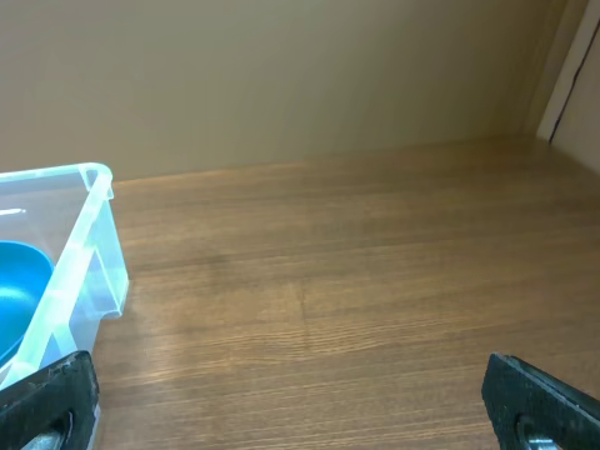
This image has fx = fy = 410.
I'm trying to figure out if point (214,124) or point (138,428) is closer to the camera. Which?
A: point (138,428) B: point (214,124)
A: point (138,428)
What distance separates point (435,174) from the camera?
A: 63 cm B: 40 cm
A: 63 cm
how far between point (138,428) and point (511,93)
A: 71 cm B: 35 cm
A: 71 cm
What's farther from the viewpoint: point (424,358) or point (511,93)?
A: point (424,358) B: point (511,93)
B: point (511,93)
